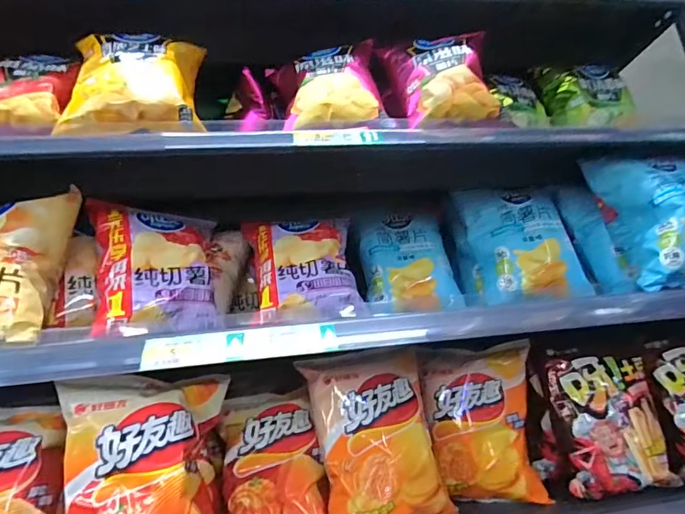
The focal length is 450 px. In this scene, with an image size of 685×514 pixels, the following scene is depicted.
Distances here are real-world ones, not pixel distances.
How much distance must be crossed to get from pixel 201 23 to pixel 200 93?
0.102 m

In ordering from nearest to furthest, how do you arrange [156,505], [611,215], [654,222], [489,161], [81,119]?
1. [156,505]
2. [81,119]
3. [654,222]
4. [611,215]
5. [489,161]

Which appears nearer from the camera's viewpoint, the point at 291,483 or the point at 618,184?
the point at 291,483

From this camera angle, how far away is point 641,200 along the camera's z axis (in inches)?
24.40

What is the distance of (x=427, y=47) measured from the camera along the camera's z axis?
0.635m

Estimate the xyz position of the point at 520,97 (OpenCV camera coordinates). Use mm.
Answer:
(289, -259, 739)

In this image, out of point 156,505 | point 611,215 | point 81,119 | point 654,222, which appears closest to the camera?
point 156,505

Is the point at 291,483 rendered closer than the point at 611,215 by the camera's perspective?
Yes

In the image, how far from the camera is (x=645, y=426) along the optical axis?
0.597 metres

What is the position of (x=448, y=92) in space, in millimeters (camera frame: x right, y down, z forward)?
(136, -212, 587)

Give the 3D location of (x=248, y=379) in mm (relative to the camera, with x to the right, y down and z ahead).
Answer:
(-175, 229, 851)

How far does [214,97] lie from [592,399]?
716 mm

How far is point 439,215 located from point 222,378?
1.564 feet

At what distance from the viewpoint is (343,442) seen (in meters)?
0.541

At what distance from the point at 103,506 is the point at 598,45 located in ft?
3.006

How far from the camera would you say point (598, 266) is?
0.702m

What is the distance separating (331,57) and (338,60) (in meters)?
0.010

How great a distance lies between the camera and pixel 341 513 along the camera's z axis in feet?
1.712

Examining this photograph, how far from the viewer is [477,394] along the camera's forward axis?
63.4 cm

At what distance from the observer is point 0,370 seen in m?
0.496

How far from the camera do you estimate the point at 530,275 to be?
651 mm

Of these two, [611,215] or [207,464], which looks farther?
[611,215]

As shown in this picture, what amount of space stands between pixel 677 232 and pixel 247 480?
61.3 cm
